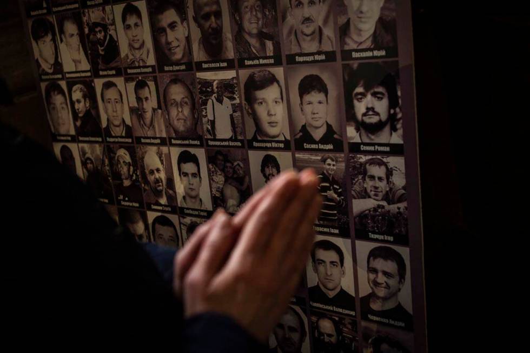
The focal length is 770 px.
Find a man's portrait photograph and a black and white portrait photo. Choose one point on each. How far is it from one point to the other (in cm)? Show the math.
Man's portrait photograph: pixel (379, 197), depth ≈ 114.8 cm
Black and white portrait photo: pixel (373, 106), depth ≈ 110.9 cm
Offset across the image ≈ 13.3 cm
Depth offset = 114.8 − 110.9 = 3.9 cm
Total distance = √(offset across the image² + depth offset²) = √(13.3² + 3.9²) = 13.9 cm
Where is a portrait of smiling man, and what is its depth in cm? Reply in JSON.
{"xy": [385, 285], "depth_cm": 118.8}
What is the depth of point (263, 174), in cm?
124.7
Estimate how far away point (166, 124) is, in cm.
133.7
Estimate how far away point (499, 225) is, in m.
1.215
